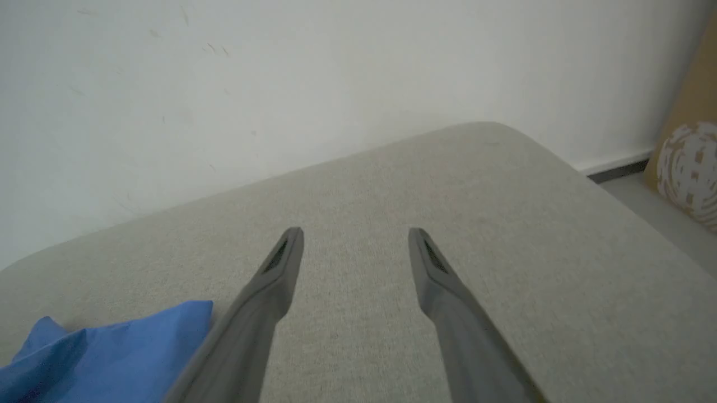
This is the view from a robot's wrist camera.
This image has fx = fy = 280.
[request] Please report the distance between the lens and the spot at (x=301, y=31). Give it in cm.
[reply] 48.0 cm
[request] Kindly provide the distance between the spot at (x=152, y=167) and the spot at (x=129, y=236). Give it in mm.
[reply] 231 mm
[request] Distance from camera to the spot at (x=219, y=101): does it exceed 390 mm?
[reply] Yes
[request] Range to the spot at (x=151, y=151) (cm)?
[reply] 59.7 cm
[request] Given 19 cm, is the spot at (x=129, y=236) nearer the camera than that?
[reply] No
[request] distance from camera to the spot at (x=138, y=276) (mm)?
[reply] 351 mm
